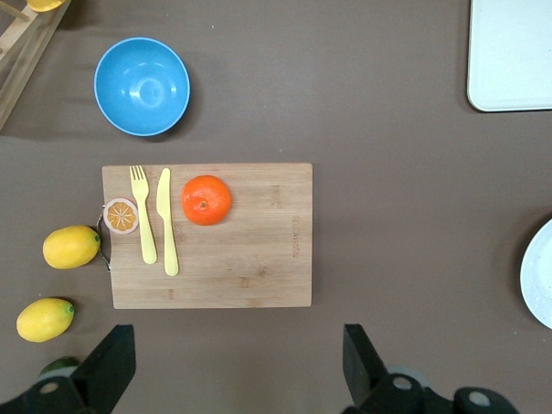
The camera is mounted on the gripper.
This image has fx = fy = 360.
(1) Would telling the robot to swing its gripper rightward in the camera frame send it away from it or toward it, with respect to the orange seen at column 206, row 196?
Solution: Away from it.
(2) Seen from the camera, would moving leftward make the gripper's sideways miss of the orange seen at column 206, row 196 worse?
Solution: No.
